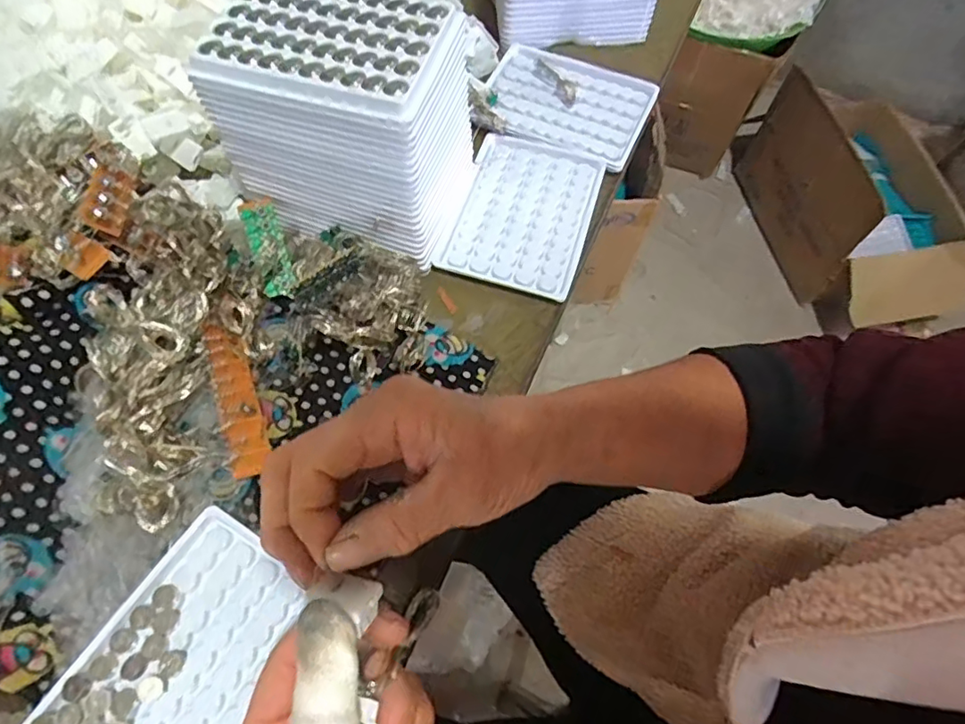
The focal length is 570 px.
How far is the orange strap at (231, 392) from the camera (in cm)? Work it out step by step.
Endpoints: (214, 322), (254, 477)
True span ≈ 9.3 cm
Apparent span = √((254 − 214)² + (477 − 322)²) = 160 px
Distance from the camera = focal length × true span / apparent span = 570 × 9.3 / 160 = 33.1 cm
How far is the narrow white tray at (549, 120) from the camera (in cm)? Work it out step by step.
Endpoints: (490, 76), (640, 134)
True span ≈ 13.0 cm
Apparent span = √((640 − 490)² + (134 − 76)²) = 161 px
Distance from the camera = focal length × true span / apparent span = 570 × 13.0 / 161 = 46.0 cm
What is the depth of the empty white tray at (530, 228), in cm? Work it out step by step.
Endpoints: (541, 142), (499, 286)
True span ≈ 10.8 cm
Apparent span = √((541 − 499)² + (286 − 142)²) = 150 px
Distance from the camera = focal length × true span / apparent span = 570 × 10.8 / 150 = 41.0 cm
